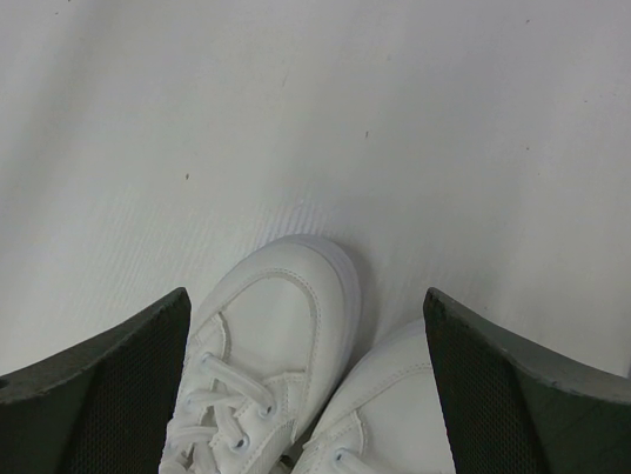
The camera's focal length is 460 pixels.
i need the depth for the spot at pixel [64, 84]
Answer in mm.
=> 333 mm or so.
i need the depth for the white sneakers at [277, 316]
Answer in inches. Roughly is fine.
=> The camera is 9 in from the white sneakers at [277, 316].
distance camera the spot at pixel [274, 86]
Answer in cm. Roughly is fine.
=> Somewhere near 29 cm.
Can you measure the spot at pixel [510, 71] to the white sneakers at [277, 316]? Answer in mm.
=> Around 185 mm.
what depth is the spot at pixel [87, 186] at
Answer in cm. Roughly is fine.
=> 32 cm, roughly.
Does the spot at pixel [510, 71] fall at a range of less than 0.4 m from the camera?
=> Yep.
